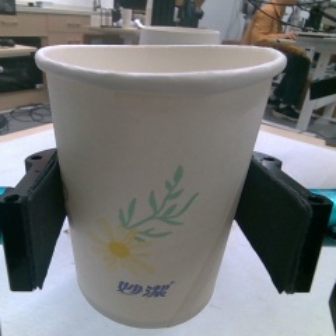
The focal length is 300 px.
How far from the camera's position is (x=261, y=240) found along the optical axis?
0.091 meters

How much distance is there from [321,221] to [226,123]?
0.105 feet

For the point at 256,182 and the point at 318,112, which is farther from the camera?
the point at 318,112

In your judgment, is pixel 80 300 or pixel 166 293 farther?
pixel 80 300

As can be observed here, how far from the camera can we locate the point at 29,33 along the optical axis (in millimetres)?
2425

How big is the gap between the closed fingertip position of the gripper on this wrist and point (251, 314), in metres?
0.176

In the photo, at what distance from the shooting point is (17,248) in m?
0.071

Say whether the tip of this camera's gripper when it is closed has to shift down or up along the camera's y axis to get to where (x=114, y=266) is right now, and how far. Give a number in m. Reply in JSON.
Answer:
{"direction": "down", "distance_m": 0.021}

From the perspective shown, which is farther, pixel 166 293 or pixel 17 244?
pixel 166 293

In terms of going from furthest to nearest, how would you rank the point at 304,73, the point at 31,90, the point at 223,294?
the point at 304,73
the point at 31,90
the point at 223,294

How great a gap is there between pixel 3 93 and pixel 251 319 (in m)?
2.733

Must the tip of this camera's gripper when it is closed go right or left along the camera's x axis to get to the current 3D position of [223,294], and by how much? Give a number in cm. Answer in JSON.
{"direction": "right", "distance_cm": 5.1}

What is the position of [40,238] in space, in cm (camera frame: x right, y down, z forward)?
(-3.4, 1.9, 7.6)

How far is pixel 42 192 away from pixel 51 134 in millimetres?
458

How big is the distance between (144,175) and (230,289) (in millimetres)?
216

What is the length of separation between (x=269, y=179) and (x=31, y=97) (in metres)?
2.903

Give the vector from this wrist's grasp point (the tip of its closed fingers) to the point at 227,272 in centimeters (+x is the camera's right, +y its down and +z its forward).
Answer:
(5.8, 8.3, 16.0)

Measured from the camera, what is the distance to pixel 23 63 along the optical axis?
2.471m

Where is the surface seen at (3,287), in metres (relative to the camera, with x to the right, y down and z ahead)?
(-0.126, 0.093, 0.217)

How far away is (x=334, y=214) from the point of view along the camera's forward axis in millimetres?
81

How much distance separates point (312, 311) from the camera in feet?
0.825

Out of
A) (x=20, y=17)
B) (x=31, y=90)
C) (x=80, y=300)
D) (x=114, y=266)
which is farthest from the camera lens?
(x=31, y=90)

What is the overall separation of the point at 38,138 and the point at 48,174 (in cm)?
44.3

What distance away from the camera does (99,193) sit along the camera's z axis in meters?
0.078

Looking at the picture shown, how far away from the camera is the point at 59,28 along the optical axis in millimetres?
2615

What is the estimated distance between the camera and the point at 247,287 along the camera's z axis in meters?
0.262

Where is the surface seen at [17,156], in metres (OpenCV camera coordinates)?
(-0.219, -0.017, 0.416)
